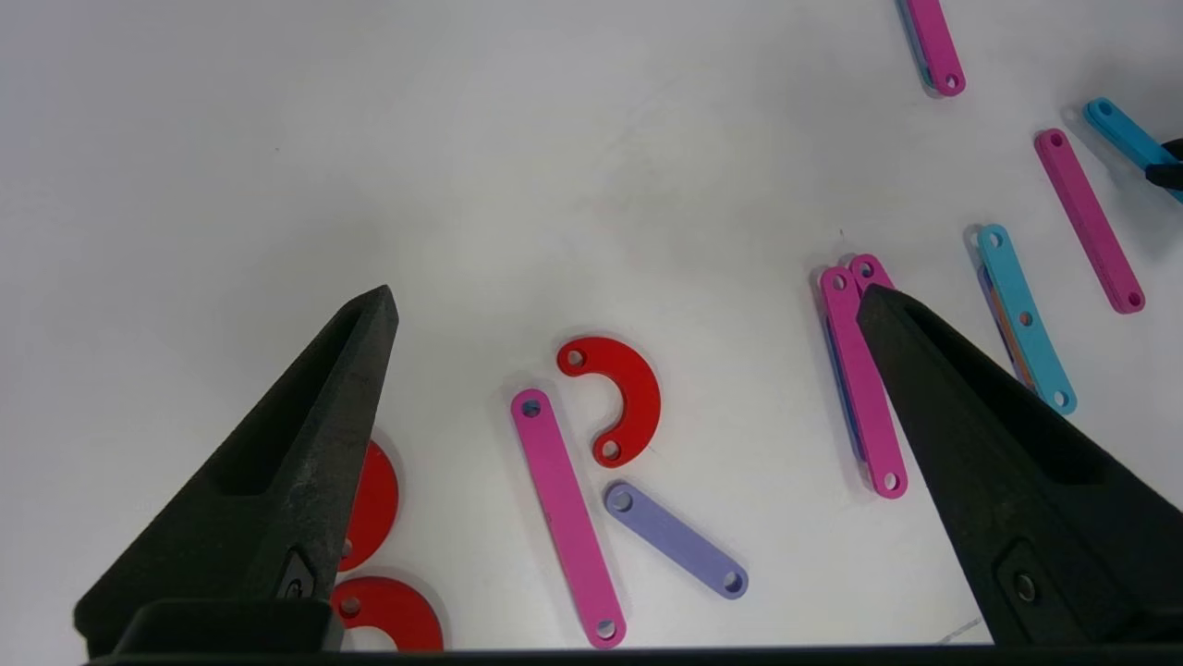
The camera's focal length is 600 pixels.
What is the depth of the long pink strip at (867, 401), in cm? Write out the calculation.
Physical size ≈ 12.9 cm
Edge pixels: (832, 268), (893, 497)
Apparent size = sqrt((893 - 832)^2 + (497 - 268)^2) = 237 px
Depth = focal length * physical size / apparent size = 600 * 12.9 / 237 = 32.7 cm
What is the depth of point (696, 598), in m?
0.306
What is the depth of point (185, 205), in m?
0.296
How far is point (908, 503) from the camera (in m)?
0.332
